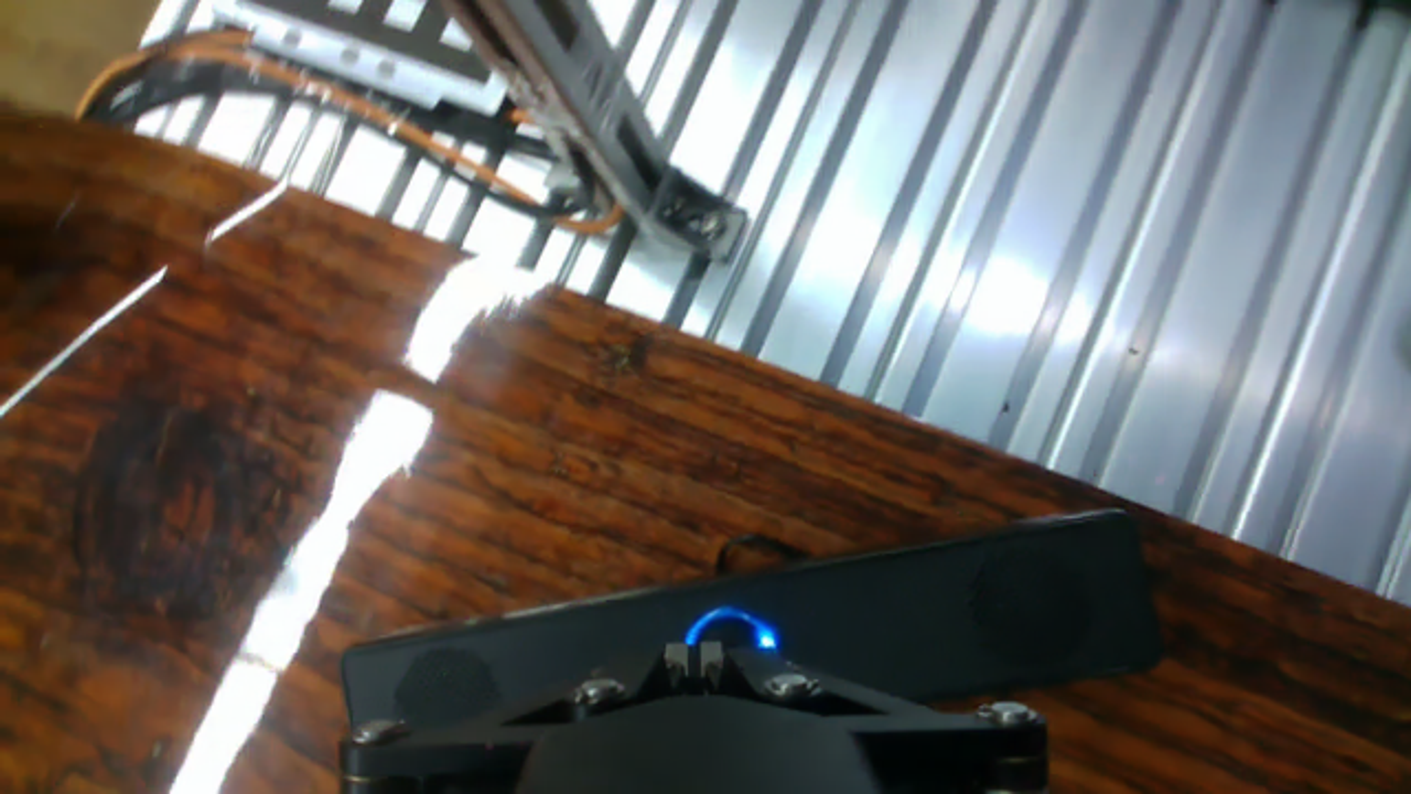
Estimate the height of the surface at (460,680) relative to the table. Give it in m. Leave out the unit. 0.061
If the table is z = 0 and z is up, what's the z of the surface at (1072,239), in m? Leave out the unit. 0.000
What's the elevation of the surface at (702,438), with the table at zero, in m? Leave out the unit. 0.000
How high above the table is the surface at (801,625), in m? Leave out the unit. 0.061
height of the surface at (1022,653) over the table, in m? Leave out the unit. 0.060
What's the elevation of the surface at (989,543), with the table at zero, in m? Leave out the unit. 0.062
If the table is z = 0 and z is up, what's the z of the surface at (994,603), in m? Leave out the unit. 0.061
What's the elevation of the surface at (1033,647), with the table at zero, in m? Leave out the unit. 0.060
